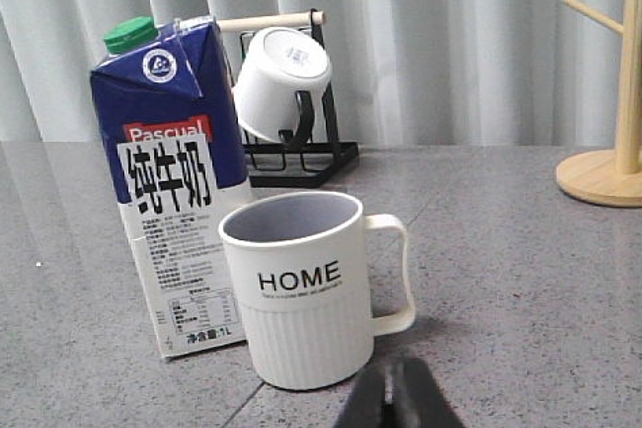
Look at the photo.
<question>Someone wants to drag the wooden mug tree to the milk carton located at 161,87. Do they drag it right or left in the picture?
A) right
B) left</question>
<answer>B</answer>
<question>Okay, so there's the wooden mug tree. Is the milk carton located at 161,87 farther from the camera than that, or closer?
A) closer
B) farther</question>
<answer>A</answer>
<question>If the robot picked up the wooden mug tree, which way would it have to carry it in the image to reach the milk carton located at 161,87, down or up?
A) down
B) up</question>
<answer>B</answer>
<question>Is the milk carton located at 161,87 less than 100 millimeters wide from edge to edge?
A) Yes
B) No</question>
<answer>A</answer>
